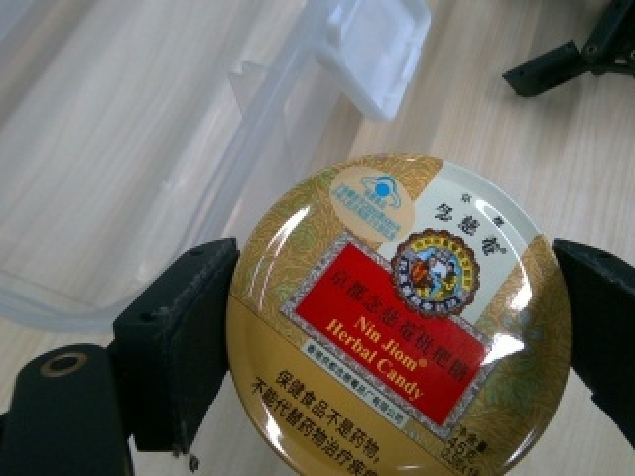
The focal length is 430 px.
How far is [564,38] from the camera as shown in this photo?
0.273m

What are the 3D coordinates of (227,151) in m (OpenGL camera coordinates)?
(-0.051, 0.050, -0.254)

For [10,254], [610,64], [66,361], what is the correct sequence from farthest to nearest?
[10,254]
[610,64]
[66,361]

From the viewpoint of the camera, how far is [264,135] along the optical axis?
0.256 meters

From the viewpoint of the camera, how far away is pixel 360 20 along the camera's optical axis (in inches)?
6.72

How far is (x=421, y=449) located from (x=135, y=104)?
0.842ft

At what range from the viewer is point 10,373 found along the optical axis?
21.9cm

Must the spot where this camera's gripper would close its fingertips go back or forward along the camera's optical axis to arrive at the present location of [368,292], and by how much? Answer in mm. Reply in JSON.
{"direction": "back", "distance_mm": 31}

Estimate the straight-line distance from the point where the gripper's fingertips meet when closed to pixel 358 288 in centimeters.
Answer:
3.3

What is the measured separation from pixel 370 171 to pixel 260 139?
7.14 inches

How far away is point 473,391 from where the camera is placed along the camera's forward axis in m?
0.077

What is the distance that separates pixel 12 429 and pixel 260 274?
4.2 cm

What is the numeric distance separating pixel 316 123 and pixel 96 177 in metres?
0.128

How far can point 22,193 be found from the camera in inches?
9.85

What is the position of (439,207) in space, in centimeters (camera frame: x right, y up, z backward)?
(2.4, 0.6, -8.3)

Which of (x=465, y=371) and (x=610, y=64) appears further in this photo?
(x=610, y=64)

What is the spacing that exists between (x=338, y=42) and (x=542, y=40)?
0.620 ft

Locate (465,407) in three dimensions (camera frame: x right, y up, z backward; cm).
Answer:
(2.7, -3.1, -7.7)

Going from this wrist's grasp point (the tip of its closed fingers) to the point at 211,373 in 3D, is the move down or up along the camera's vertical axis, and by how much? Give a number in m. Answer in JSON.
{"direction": "down", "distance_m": 0.018}

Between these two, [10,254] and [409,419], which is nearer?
[409,419]

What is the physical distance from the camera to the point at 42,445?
0.052 metres

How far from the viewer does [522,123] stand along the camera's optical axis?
0.828ft

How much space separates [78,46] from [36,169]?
0.282 ft

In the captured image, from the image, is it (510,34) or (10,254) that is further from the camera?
(510,34)

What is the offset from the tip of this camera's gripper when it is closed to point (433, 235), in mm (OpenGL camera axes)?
(3, 8, 30)

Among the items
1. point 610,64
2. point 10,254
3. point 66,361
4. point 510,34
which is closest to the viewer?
point 66,361

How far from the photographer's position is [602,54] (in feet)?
0.685
